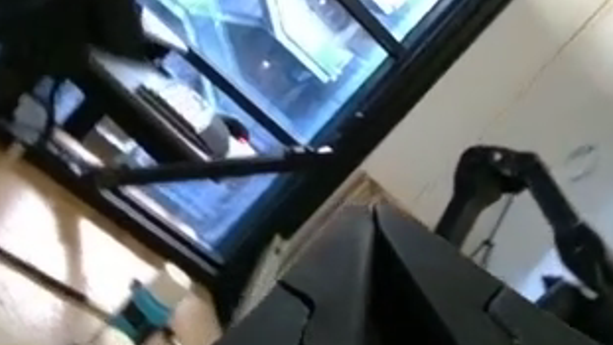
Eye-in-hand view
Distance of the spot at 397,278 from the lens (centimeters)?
8.4
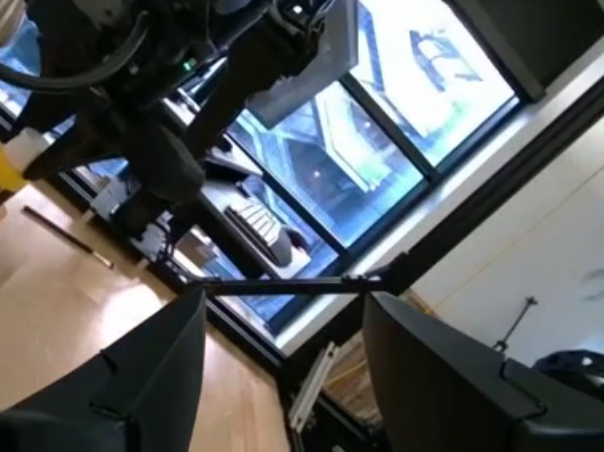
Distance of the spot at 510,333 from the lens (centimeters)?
357.3
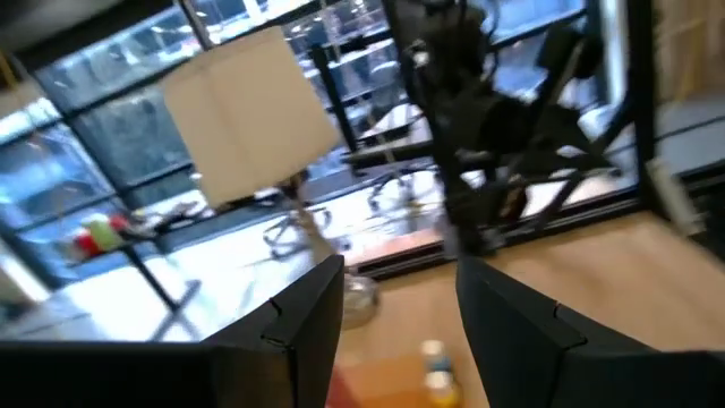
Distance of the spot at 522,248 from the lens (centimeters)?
79.0
